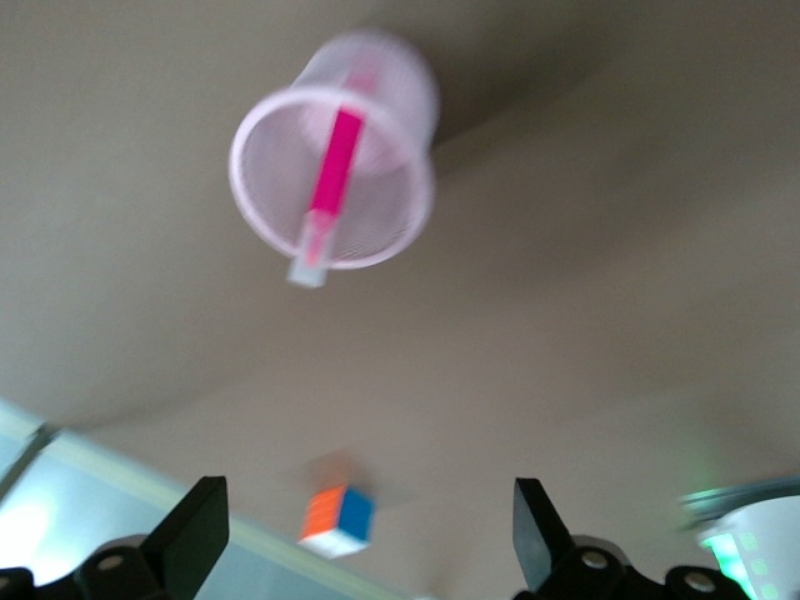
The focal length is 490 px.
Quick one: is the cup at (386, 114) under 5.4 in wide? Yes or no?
yes
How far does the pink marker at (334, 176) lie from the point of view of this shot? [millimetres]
That's 247 mm.
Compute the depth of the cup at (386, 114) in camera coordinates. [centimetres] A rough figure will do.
About 20 cm.
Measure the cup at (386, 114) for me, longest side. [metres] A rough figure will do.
Best guess, 0.12 m.
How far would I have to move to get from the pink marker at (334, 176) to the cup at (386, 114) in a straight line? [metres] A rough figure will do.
roughly 0.06 m
